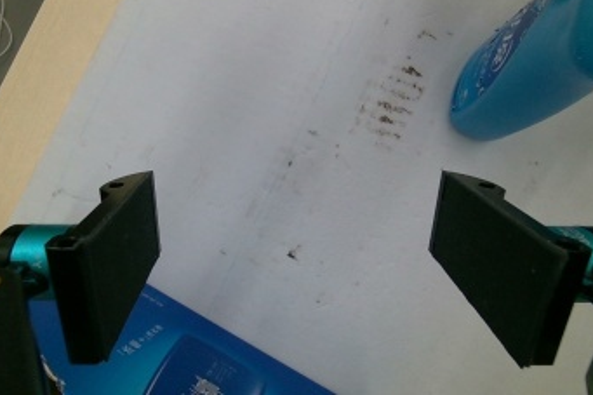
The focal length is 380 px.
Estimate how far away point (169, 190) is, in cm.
32.8
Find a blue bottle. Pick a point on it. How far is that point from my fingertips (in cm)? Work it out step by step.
Where the fingertips would meet: pixel (295, 211), depth: about 11.4 cm
Blue bottle: pixel (555, 54), depth: about 17.4 cm
Ahead = object depth - fingertip depth = 17.4 - 11.4 = 6.0 cm
Right of the fingertips: about 12.7 cm
Down from the fingertips: about -6.9 cm
Distance = sqrt(ahead^2 + right^2 + down^2) = sqrt(6.0^2 + 12.7^2 + (-6.9)^2) = 15.6 cm
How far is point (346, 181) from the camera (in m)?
0.31
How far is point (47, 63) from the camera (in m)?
0.38
